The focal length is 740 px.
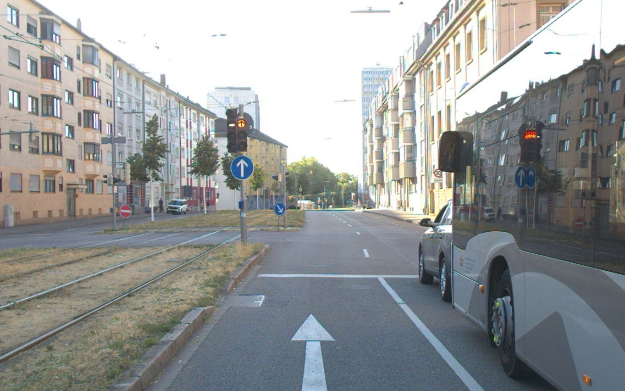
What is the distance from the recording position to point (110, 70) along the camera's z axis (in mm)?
75303

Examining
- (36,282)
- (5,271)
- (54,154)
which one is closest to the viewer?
(36,282)

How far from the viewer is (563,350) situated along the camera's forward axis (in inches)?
195

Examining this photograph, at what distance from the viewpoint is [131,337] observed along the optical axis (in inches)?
309

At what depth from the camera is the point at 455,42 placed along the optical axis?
46880 mm

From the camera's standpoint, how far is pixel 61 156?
5885cm

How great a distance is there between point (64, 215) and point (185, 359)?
57350 mm

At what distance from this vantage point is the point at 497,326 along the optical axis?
23.7ft

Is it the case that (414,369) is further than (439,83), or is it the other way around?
(439,83)

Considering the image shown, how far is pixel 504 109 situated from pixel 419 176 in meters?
55.2

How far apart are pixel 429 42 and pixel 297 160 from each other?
23157mm

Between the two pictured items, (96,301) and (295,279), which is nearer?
(96,301)

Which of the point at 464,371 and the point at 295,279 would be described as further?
the point at 295,279

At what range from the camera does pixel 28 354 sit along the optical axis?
7.50 meters

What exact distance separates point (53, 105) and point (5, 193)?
9896 millimetres

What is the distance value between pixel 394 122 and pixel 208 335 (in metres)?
67.6

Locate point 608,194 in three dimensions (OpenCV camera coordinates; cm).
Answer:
(175, -1, 434)

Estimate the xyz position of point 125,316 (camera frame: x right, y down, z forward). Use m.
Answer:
(-2.38, 1.47, 9.52)

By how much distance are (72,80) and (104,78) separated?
9.48 metres

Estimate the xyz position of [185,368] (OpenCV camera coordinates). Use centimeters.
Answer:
(-118, 153, 691)

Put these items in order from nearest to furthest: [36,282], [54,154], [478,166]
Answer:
[478,166]
[36,282]
[54,154]

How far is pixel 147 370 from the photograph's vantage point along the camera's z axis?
20.8ft

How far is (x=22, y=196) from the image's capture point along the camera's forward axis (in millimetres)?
52842
